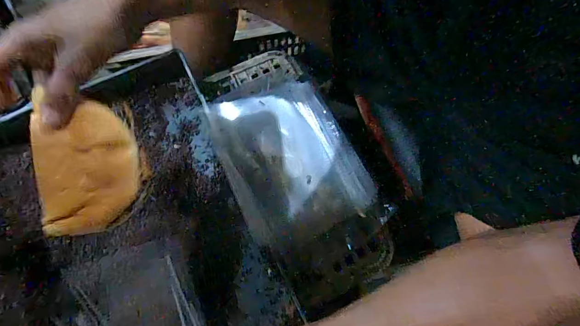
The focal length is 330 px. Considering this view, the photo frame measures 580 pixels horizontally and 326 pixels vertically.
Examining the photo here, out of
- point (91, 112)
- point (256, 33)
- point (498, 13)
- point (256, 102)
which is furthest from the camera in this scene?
point (256, 33)

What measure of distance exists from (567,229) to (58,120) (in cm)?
44.3

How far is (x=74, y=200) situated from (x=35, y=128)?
6.9cm

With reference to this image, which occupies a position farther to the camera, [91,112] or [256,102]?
[256,102]

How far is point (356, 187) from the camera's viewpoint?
0.466 m

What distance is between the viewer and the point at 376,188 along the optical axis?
46.3 centimetres

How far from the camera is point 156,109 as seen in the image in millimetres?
524

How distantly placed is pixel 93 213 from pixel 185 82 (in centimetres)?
29.4

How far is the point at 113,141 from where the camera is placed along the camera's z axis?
300mm

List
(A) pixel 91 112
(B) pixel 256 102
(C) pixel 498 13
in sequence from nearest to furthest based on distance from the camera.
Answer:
1. (A) pixel 91 112
2. (C) pixel 498 13
3. (B) pixel 256 102

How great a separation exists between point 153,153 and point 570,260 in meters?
0.510

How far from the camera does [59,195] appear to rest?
28.7cm

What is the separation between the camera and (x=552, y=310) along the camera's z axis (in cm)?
25.5

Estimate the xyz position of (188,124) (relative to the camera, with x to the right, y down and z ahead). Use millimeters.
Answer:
(-164, -62, 527)

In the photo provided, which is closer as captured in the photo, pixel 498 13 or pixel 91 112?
pixel 91 112

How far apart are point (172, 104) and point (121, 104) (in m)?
0.208

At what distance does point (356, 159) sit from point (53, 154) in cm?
35.6

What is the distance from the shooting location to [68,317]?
1.713 feet

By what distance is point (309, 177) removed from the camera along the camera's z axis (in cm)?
47.0

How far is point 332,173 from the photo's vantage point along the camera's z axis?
47.0 cm

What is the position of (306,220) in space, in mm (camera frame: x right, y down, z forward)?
(23, 81, 463)

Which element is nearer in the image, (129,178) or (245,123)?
(129,178)

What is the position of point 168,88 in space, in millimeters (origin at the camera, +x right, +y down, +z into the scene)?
(-196, -120, 531)
